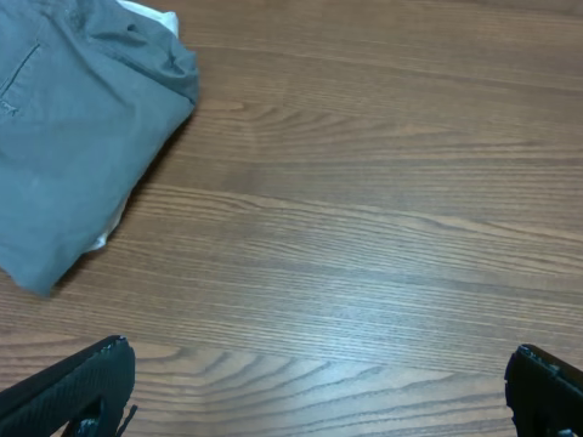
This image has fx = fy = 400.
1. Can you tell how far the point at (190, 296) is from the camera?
38.3 cm
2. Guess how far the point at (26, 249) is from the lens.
34.1 cm
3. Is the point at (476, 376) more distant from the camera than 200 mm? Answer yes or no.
yes
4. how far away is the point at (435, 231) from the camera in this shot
41.6 cm
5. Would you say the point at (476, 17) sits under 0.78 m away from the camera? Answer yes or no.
yes
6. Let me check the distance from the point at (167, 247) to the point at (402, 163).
27.3 cm
